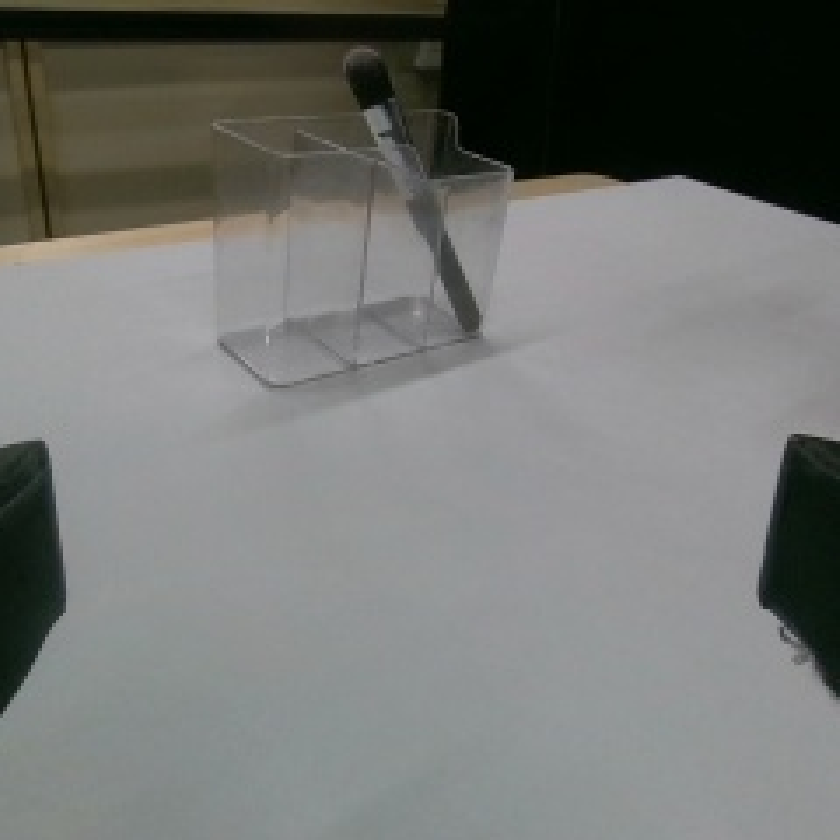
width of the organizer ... 5.2 in
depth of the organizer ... 12.2 in
